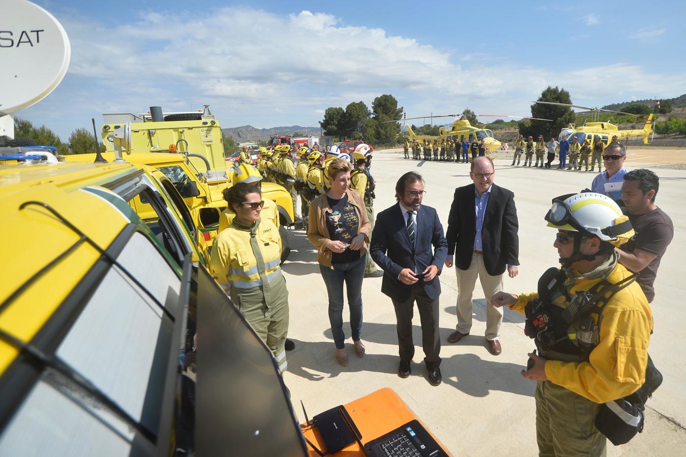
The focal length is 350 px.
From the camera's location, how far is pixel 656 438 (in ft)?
8.25

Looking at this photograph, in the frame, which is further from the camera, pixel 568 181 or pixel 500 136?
pixel 500 136

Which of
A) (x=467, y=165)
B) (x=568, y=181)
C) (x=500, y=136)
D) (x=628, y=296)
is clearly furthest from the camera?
(x=500, y=136)

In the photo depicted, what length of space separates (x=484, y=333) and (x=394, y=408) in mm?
2399

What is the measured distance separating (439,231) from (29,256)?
9.25 feet

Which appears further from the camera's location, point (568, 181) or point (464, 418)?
point (568, 181)

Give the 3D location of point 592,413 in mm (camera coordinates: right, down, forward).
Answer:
(1270, 945, 1765)

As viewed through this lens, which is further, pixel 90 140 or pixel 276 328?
pixel 90 140

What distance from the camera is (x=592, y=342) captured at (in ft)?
5.32

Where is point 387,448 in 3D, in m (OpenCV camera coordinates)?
(0.21, 1.03, 1.61)

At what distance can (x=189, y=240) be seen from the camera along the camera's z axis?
2.83m

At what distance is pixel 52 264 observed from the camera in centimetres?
74

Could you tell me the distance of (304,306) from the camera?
15.7 feet

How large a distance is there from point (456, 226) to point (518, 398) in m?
1.63

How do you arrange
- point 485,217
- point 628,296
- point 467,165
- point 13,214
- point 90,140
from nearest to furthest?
point 13,214 < point 628,296 < point 485,217 < point 90,140 < point 467,165

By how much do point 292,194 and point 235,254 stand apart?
21.1 ft

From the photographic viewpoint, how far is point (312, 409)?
9.84 ft

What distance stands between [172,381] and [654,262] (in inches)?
147

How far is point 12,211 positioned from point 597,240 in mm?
2168

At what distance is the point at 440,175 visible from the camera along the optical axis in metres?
17.6

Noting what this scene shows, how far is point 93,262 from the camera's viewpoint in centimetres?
89

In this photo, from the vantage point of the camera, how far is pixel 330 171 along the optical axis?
3.16 meters

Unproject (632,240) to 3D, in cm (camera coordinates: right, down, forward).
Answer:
(234, 10, 280)
